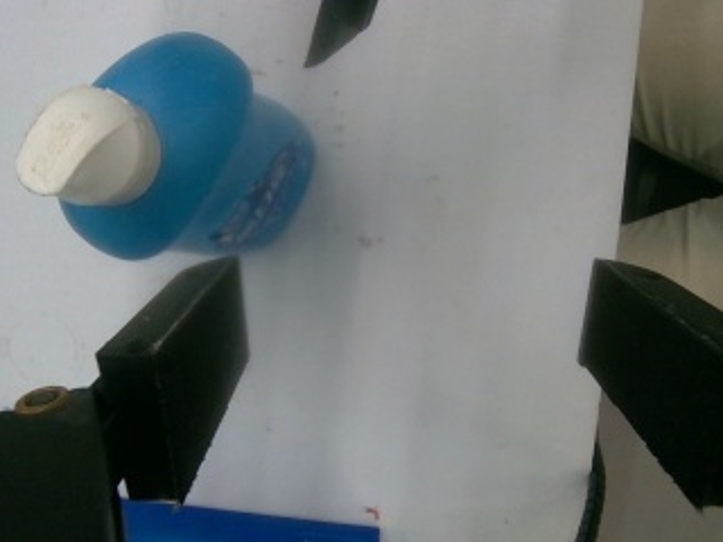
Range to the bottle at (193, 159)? ~6.1 in
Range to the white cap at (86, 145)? ~4.9 in
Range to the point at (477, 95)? ~12.1 in
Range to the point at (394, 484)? ~13.2 in
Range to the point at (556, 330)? ~12.6 in
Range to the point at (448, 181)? ~12.3 in
